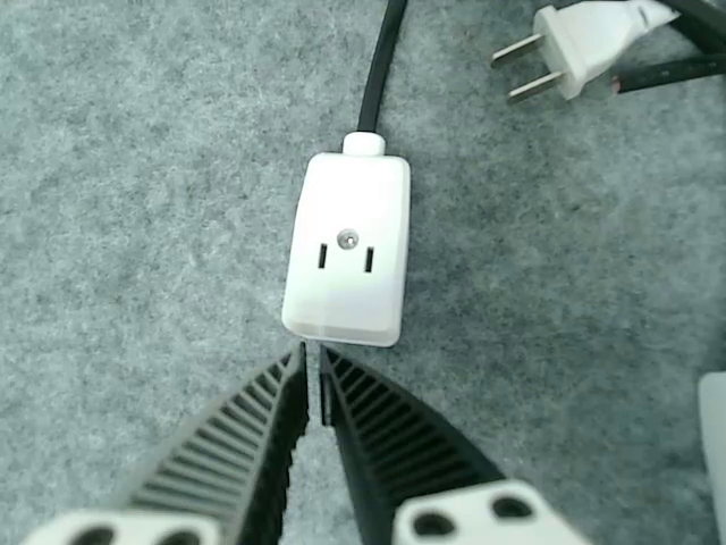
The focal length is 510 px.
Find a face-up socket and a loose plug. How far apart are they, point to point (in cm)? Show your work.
Face-up socket: at (346, 265), depth ≈ 12.9 cm
Loose plug: at (567, 51), depth ≈ 13.5 cm
Difference across the image ≈ 8.1 cm
Depth difference = 13.5 − 12.9 = 0.6 cm
Total distance = √(difference across the image² + depth difference²) = √(8.1² + 0.6²) = 8.1 cm
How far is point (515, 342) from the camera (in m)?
0.144
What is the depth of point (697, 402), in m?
0.137
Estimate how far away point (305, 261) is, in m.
0.130
